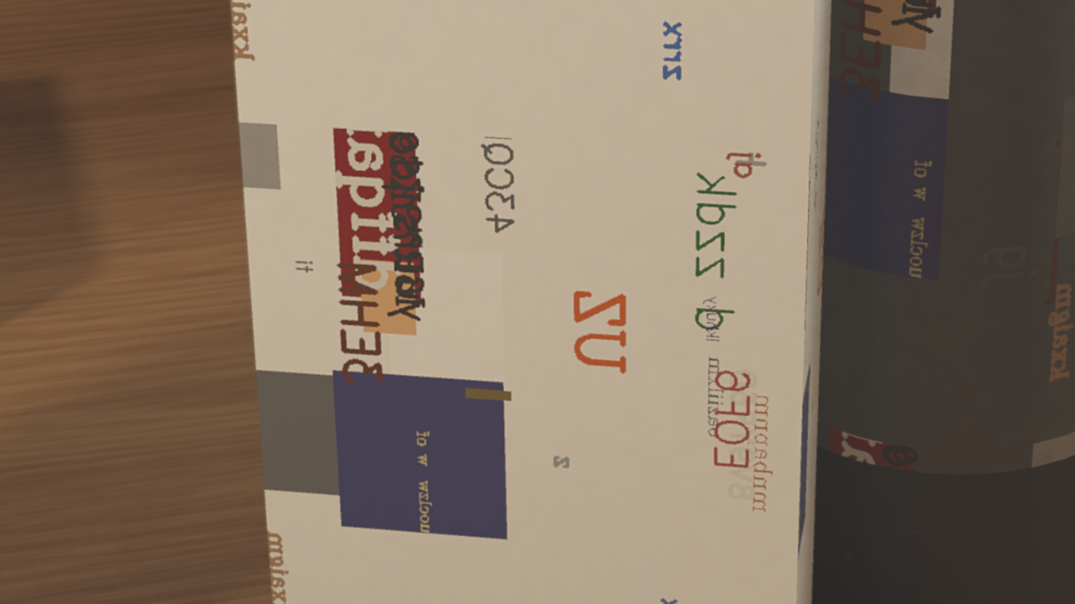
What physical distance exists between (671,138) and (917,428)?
0.322 feet

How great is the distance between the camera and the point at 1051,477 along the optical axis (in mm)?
566

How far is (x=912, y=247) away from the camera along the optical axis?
0.540 meters

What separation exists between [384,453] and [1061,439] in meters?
0.128

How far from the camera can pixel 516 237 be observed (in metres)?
0.500

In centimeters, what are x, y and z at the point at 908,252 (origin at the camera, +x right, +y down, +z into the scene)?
(6.6, -0.9, 54.1)

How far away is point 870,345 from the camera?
553mm

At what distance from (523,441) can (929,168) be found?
86 millimetres

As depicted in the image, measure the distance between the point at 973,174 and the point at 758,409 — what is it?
6.0 cm

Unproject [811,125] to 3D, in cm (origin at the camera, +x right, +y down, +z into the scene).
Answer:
(4.4, -2.8, 48.4)

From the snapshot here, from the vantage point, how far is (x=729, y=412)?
1.672 ft

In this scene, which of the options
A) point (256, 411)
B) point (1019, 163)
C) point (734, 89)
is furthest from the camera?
point (256, 411)

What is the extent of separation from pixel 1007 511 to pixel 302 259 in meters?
0.146

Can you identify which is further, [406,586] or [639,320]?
[406,586]

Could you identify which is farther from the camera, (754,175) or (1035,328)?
(1035,328)

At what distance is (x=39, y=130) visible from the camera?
0.789m

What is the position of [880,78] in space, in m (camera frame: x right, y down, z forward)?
(0.059, -0.039, 0.527)

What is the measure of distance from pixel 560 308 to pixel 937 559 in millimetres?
107

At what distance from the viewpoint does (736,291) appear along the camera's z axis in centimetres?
49.8

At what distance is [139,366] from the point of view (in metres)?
0.681

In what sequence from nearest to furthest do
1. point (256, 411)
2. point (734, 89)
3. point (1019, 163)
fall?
point (734, 89) → point (1019, 163) → point (256, 411)

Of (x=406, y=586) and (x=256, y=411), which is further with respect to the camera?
(x=256, y=411)

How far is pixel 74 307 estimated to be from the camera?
2.314 feet
